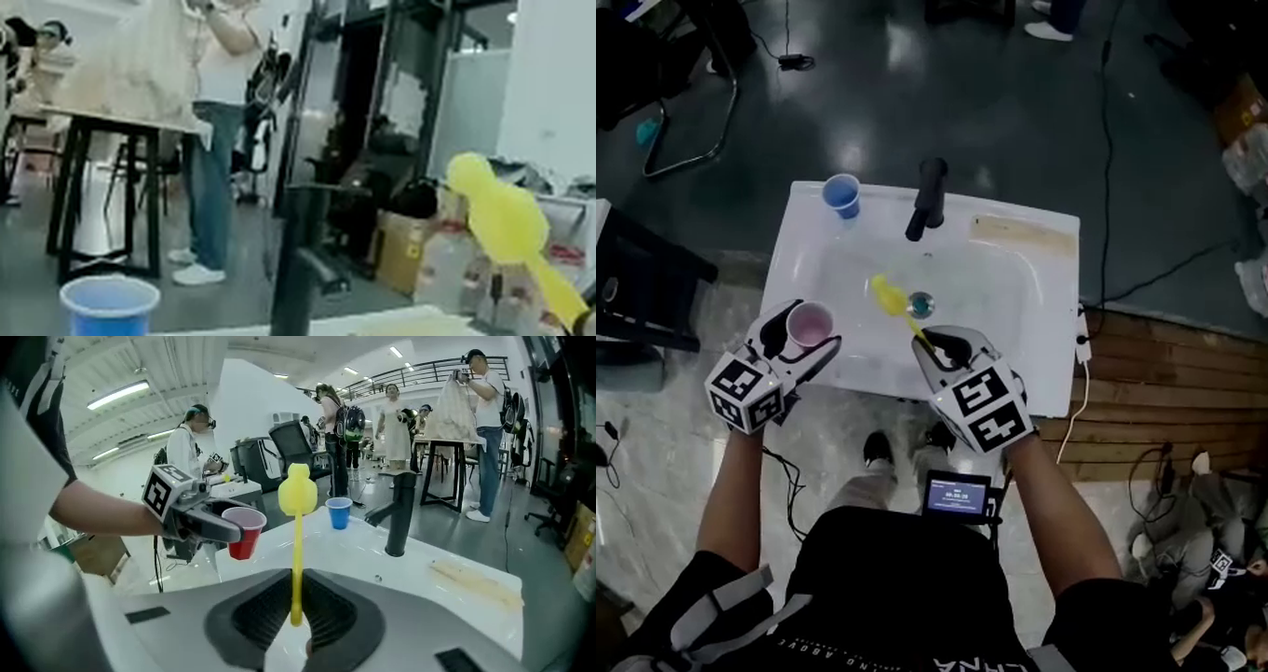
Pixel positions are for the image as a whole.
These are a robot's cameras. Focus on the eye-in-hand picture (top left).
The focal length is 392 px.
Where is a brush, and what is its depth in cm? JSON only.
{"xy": [508, 238], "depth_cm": 16.9}
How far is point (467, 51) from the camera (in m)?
3.420
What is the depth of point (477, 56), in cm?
328.7
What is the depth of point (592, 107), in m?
2.222
